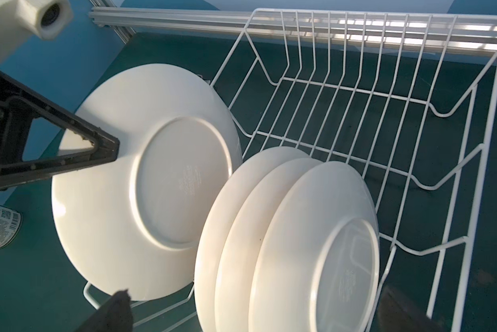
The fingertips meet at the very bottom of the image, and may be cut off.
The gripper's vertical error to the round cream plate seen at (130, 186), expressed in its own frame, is 2.6 cm down.
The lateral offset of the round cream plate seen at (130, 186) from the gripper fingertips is 8.6 cm left.
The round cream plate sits 19.9 cm from the camera.
